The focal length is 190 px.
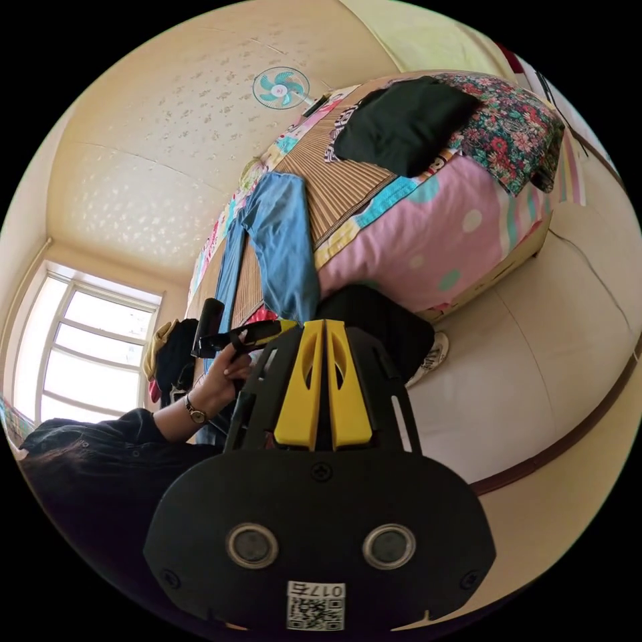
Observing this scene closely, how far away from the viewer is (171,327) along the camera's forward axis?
2.827 ft

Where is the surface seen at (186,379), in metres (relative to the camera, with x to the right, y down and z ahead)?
(-0.774, 0.295, 0.898)

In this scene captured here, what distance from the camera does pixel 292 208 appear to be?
405mm

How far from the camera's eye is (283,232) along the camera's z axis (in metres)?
0.405

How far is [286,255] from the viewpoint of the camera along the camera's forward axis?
37.0 cm

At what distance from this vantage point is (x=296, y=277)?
0.340m

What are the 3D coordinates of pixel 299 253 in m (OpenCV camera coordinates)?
(-0.041, -0.144, 0.346)

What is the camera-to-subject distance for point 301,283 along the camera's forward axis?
332 mm

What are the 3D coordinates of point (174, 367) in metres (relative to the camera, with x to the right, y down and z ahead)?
(-0.820, 0.219, 0.847)

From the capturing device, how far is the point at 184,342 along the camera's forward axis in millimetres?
892

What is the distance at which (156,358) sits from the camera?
81.8cm

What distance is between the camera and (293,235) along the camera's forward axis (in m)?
0.371
